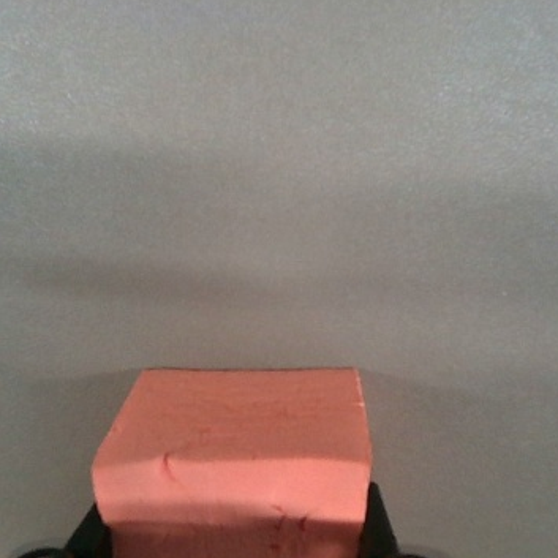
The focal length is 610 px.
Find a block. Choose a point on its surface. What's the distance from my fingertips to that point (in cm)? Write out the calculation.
Where the fingertips would meet: at (243, 534), depth ≈ 16.4 cm
Block: at (233, 476), depth ≈ 13.0 cm
Ahead = object depth - fingertip depth = 13.0 - 16.4 = -3.4 cm
Right of the fingertips ≈ 0.0 cm
Down from the fingertips ≈ -2.5 cm
Total distance = √(ahead² + right² + down²) = √((-3.4)² + 0.0² + (-2.5)²) = 4.2 cm
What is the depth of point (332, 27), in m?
0.154
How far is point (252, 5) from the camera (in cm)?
15.4
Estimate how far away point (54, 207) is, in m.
0.168
